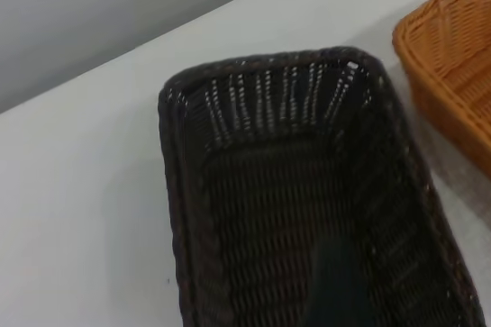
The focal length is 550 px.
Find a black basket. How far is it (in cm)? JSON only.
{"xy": [289, 149], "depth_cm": 56.0}
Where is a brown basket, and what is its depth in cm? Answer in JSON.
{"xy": [468, 47], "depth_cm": 59.5}
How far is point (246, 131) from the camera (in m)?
0.559
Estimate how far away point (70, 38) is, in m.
0.682
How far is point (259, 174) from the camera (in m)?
0.545
